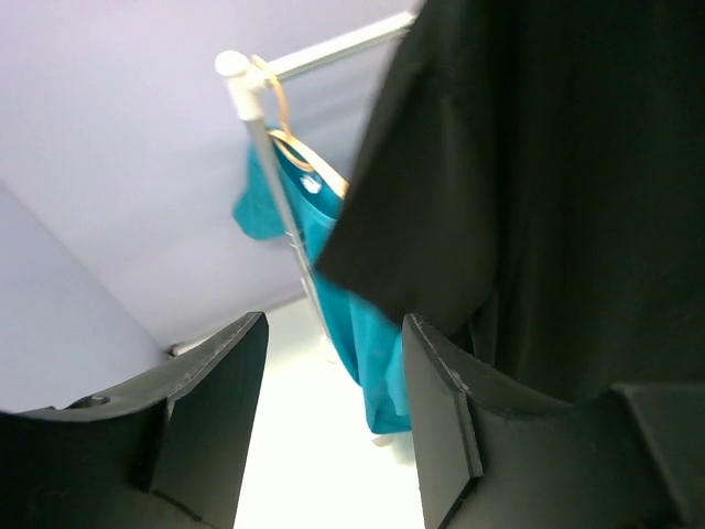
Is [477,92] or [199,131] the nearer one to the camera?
[477,92]

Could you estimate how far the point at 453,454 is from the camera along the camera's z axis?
8.1 cm

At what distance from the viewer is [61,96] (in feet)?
1.845

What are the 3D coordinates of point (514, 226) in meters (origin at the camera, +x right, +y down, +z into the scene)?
(0.096, -0.026, 0.248)

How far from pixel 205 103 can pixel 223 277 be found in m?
0.328

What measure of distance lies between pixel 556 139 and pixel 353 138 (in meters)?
0.526

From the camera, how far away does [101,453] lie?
5.1cm

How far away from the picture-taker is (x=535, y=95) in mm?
219

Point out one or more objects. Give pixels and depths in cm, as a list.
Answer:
- rack post (264, 143): 47.7 cm

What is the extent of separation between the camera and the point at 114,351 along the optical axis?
2.308 feet

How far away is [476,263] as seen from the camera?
24.5cm

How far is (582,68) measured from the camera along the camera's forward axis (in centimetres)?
21.7

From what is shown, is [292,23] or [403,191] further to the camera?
[292,23]

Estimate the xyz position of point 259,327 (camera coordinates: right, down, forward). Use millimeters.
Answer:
(-29, 18, 141)

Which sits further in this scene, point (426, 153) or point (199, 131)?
point (199, 131)

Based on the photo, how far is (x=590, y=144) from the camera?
0.231 meters

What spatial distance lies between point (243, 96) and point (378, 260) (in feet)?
0.925

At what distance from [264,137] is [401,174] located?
0.288m
